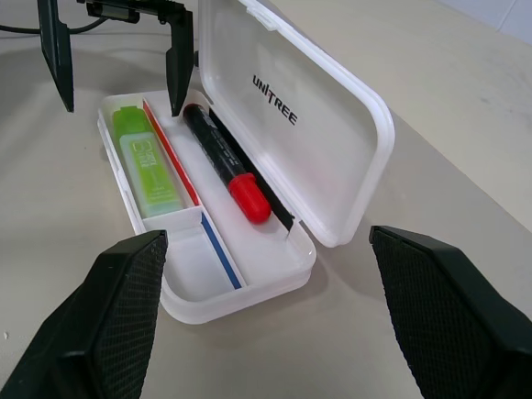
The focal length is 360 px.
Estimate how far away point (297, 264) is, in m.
0.212
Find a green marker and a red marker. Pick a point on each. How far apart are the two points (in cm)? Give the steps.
Green marker: pixel (155, 193), depth ≈ 21.9 cm
Red marker: pixel (240, 182), depth ≈ 22.9 cm
Difference across the image ≈ 5.2 cm
Depth difference = 22.9 - 21.9 = 1.0 cm
Total distance = √(difference across the image² + depth difference²) = √(5.2² + 1.0²) = 5.3 cm
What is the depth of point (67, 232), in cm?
21.0
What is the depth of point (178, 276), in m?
0.202
